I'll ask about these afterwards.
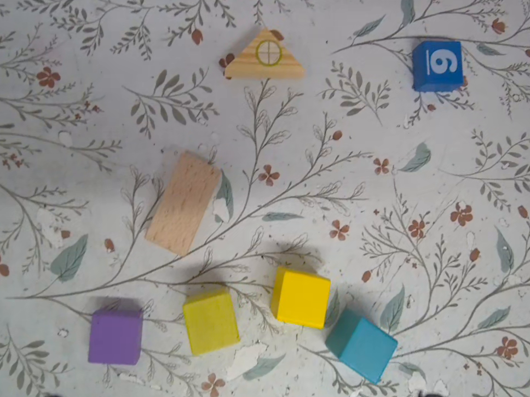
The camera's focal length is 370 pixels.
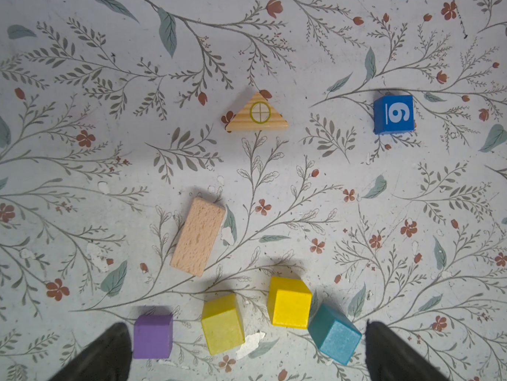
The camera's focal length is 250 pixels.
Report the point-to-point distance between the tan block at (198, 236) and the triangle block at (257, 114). 111 mm.
